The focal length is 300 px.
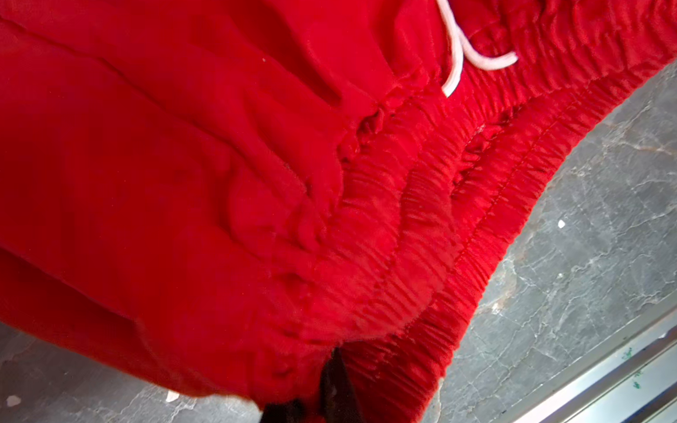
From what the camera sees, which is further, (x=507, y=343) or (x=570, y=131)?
(x=507, y=343)

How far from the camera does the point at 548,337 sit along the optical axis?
209mm

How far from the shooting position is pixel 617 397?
0.721 ft

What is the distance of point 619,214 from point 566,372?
104mm

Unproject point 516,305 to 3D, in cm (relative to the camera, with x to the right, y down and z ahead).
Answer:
(11.2, 5.5, 20.4)

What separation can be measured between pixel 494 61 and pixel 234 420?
0.213 m

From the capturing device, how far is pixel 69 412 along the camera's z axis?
151 mm

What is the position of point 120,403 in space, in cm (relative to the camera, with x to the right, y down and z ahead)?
(-11.9, 9.7, 15.6)

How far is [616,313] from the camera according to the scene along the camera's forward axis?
0.719 ft

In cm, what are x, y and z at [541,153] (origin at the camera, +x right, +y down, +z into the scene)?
(8.9, -2.4, 13.9)

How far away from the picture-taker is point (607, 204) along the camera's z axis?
21.6 cm

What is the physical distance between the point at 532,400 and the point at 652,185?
0.519ft

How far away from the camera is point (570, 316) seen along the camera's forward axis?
0.696 ft

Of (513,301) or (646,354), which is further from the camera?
(646,354)

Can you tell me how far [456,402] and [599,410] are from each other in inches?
3.87

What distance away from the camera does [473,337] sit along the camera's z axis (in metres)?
0.198

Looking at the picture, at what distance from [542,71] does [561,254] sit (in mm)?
127

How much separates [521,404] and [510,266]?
81mm

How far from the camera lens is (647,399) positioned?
0.224 metres

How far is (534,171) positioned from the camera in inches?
5.51

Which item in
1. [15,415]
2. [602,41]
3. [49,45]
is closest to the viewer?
[49,45]

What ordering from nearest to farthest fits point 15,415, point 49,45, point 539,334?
point 49,45 < point 15,415 < point 539,334
